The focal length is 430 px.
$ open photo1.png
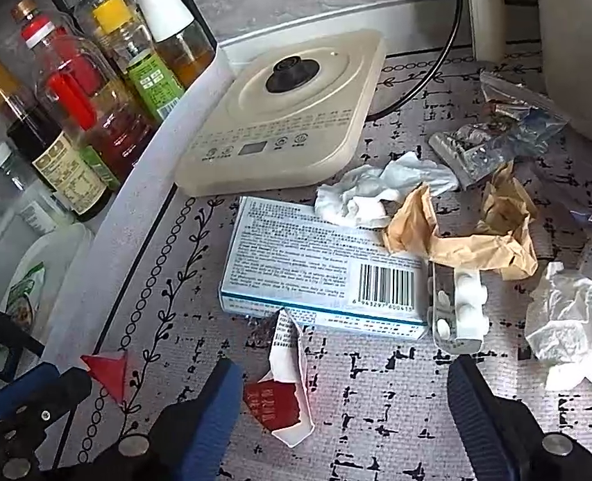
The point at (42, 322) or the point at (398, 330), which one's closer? the point at (398, 330)
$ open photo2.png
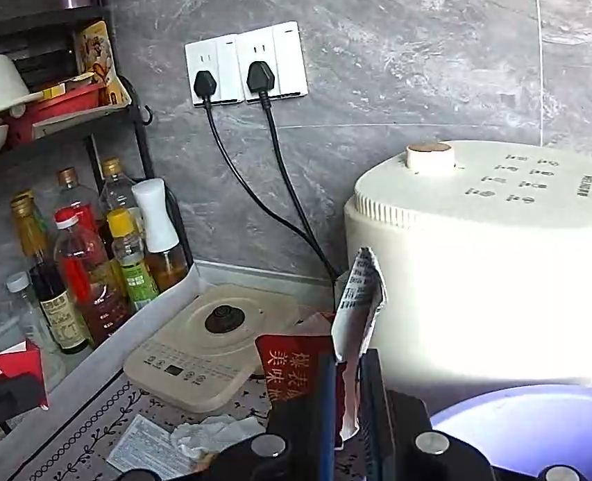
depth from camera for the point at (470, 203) ~24 centimetres
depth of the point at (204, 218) ~65 centimetres
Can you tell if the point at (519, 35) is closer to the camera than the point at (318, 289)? yes
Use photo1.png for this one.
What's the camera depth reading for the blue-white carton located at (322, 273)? ~21 centimetres
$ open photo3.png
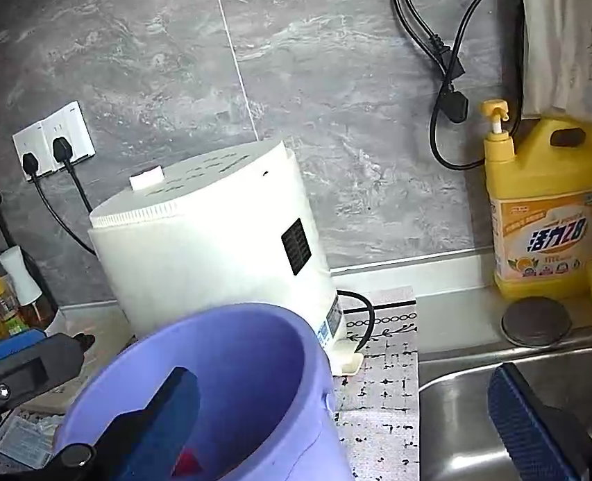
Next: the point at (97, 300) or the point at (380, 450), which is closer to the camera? the point at (380, 450)
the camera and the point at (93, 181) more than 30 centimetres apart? yes
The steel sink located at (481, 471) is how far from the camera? ~39 centimetres
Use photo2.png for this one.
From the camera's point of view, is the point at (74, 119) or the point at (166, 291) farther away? the point at (166, 291)
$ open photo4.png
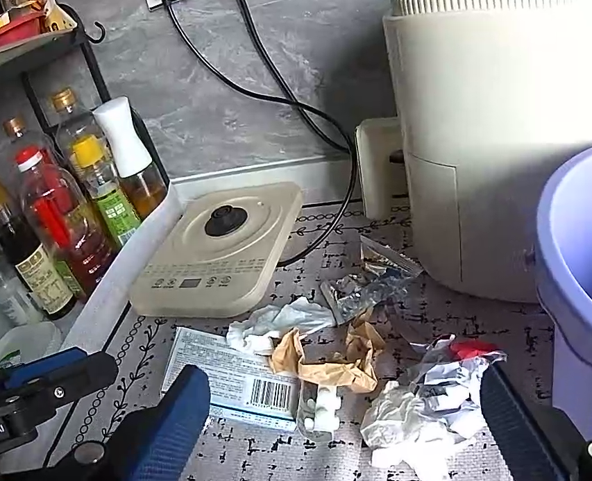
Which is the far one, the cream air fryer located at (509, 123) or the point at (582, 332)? the cream air fryer located at (509, 123)
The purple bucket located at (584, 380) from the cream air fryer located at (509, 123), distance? ~16 centimetres
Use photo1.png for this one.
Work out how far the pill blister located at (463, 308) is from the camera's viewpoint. ~19 centimetres
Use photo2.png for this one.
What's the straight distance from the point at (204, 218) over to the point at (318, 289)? ~21 centimetres
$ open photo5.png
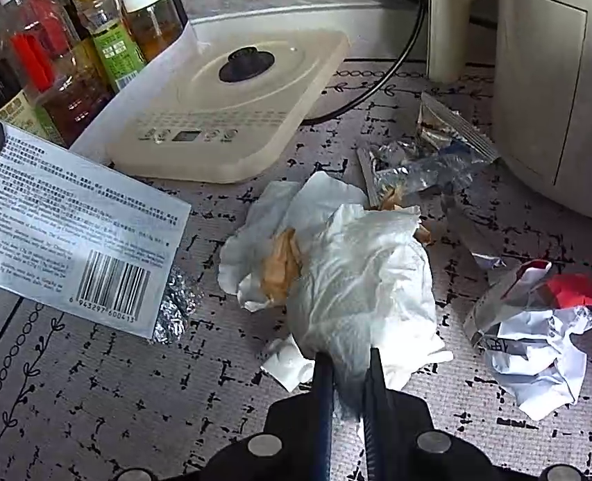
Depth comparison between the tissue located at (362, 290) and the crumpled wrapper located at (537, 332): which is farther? the crumpled wrapper
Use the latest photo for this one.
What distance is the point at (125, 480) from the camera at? ~6 centimetres
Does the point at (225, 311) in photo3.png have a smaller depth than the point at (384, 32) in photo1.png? yes
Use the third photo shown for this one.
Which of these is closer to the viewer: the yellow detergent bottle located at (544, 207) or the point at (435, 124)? the yellow detergent bottle located at (544, 207)
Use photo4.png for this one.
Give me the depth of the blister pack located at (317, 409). ~29 centimetres
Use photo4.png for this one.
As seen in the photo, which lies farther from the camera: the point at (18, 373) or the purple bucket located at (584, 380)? the point at (18, 373)
